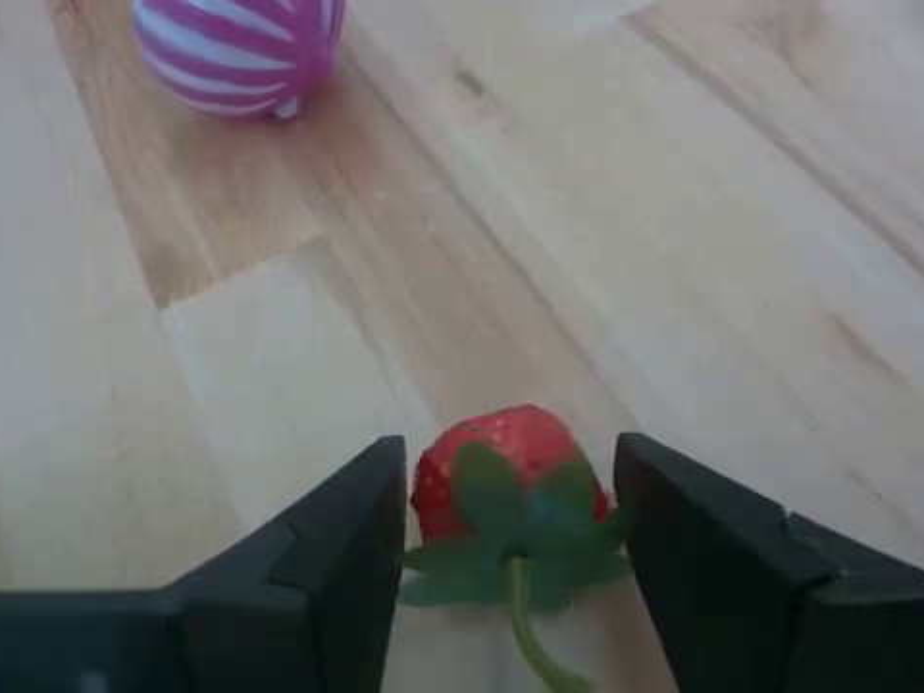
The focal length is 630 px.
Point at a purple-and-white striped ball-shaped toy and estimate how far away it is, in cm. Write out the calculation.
Pixel: (239, 54)
Edges: (145, 58), (332, 58)
Span in pixels = 332 - 145 = 187 px
Real span ≈ 4.5 cm
Distance = focal length × real span / span in pixels = 630 × 4.5 / 187 = 15.2 cm
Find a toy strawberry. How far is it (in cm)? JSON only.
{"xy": [520, 528], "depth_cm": 9.6}
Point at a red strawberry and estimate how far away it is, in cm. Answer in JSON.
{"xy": [520, 430], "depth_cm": 10.4}
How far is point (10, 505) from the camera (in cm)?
12.8
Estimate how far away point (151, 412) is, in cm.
13.6
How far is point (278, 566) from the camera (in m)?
0.063
